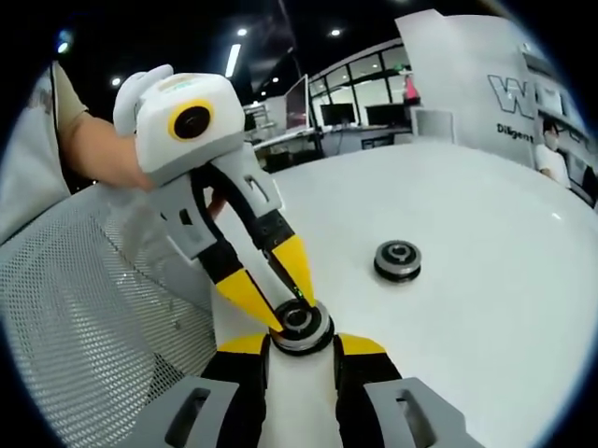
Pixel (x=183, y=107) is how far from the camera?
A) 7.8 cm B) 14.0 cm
A) 7.8 cm
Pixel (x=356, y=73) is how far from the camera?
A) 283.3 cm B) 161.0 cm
A) 283.3 cm
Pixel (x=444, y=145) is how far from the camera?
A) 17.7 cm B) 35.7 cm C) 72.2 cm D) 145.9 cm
C) 72.2 cm
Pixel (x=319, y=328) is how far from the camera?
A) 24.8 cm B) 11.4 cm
B) 11.4 cm
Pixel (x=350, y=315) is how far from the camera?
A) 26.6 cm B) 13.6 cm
B) 13.6 cm
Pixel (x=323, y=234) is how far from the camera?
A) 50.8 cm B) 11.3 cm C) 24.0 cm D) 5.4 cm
C) 24.0 cm
